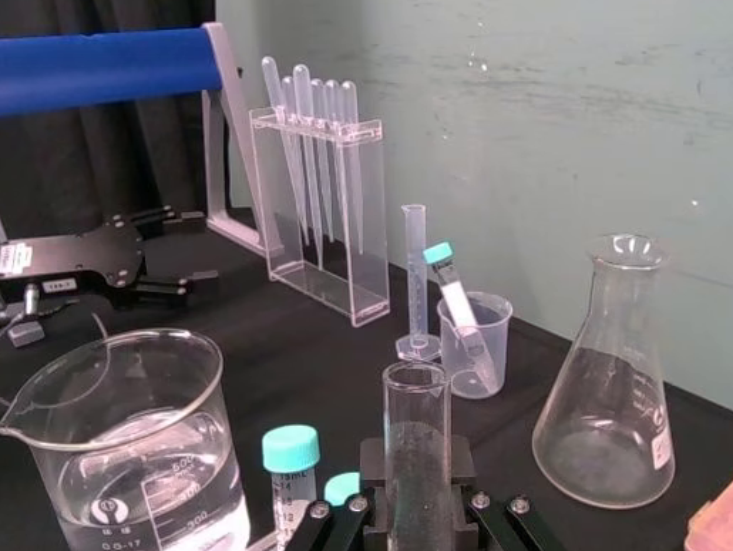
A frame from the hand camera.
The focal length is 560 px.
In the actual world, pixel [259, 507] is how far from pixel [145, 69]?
47.7 centimetres

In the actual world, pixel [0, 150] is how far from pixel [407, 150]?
75.8 centimetres

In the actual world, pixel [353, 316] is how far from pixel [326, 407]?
12.4 centimetres

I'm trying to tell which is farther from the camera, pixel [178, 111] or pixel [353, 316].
pixel [178, 111]

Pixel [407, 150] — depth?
99.9 centimetres

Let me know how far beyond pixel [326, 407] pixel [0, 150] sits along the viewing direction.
61.3 centimetres

